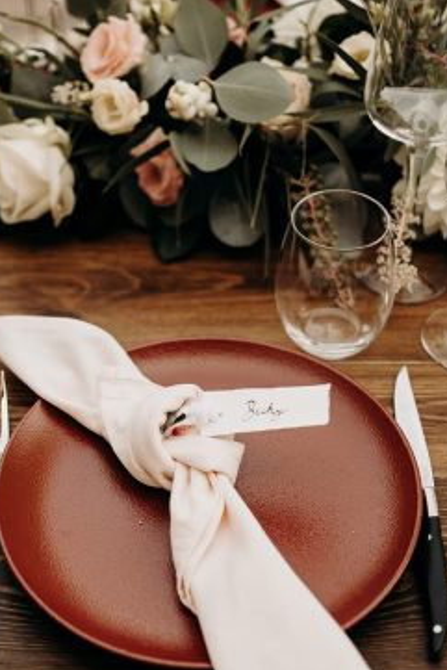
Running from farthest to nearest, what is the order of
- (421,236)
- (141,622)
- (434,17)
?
(421,236)
(434,17)
(141,622)

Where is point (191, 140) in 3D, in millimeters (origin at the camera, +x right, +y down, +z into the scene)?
(-30, -183, 1051)

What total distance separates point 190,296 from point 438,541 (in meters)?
0.37

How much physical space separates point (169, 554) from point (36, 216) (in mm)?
418

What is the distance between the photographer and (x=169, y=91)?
104 cm

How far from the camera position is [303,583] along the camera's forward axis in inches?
29.2

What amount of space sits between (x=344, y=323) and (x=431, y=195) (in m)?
0.15

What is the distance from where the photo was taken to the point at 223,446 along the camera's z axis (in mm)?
807

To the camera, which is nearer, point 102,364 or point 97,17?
point 102,364

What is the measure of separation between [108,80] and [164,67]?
59 mm

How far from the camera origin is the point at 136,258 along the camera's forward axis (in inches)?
43.3

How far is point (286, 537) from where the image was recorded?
31.3 inches

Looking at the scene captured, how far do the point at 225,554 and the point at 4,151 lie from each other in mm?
479

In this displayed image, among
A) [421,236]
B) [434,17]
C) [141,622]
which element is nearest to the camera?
[141,622]

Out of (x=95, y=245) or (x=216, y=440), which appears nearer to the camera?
(x=216, y=440)

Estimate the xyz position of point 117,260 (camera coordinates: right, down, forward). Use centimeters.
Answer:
(-10, -7, 110)

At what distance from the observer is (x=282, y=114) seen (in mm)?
1029

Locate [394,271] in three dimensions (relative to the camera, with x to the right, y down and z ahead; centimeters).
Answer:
(14, -5, 92)

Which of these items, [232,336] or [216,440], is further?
[232,336]

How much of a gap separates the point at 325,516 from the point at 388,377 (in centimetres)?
19

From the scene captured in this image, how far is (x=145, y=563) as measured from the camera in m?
0.78

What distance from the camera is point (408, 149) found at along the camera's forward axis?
1.02 m

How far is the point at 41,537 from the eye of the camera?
79 cm
